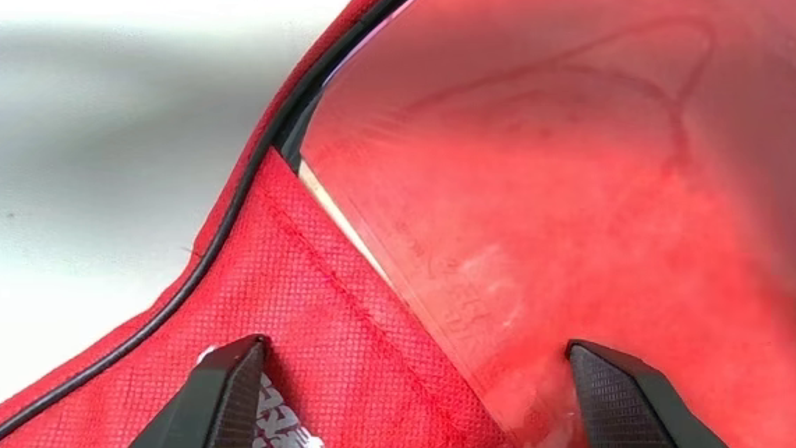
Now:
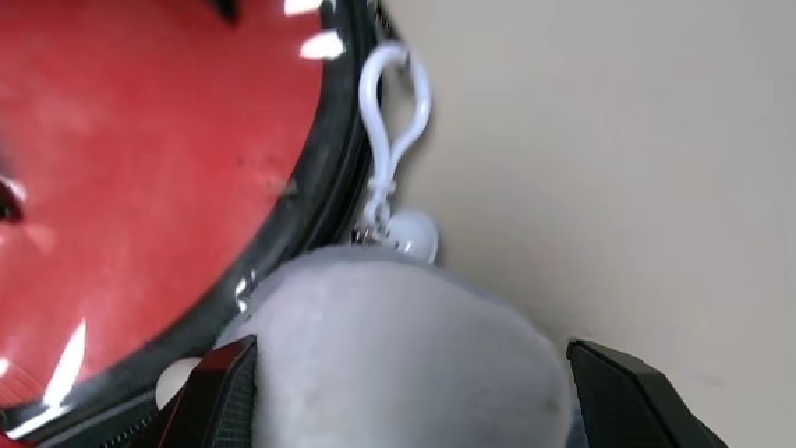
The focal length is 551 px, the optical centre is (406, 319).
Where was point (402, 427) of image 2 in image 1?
out of view
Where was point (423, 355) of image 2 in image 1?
out of view
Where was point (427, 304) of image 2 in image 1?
out of view
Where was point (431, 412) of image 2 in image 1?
out of view
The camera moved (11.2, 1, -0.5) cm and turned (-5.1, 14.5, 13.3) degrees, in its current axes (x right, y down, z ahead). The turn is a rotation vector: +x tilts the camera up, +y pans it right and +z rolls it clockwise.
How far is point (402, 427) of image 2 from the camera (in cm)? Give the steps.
In image 1: out of view, so can't triangulate
Depth: about 11.8 cm
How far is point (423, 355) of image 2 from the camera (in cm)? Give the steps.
In image 1: out of view, so can't triangulate
Depth: about 12.0 cm
